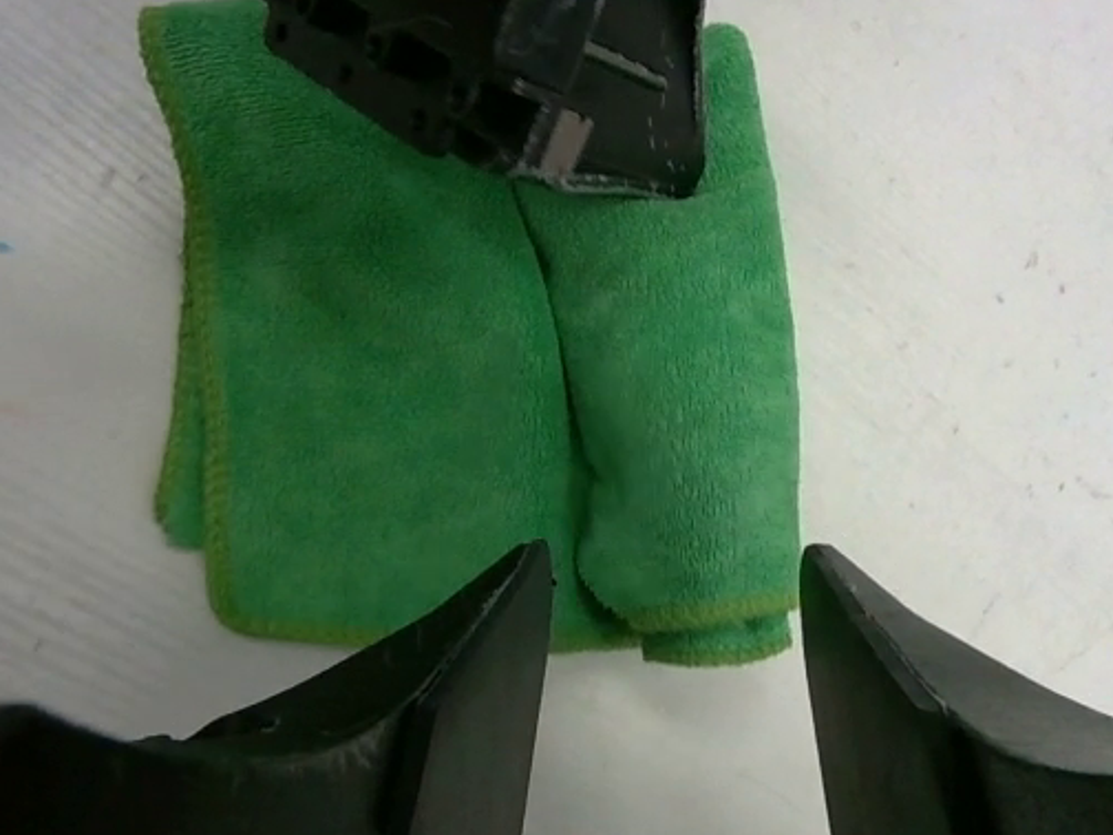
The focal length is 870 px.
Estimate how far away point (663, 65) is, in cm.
17.4
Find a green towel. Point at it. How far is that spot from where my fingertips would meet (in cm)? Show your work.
Where the fingertips would meet: pixel (674, 567), depth ~ 14.9 cm
Green towel: pixel (396, 316), depth ~ 19.8 cm
Ahead = object depth - fingertip depth = 19.8 - 14.9 = 4.9 cm
Right of the fingertips ~ -6.4 cm
Down from the fingertips ~ -5.1 cm
Distance = sqrt(ahead**2 + right**2 + down**2) = sqrt(4.9**2 + (-6.4)**2 + (-5.1)**2) = 9.5 cm
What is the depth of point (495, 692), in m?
0.106
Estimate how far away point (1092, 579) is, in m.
0.294
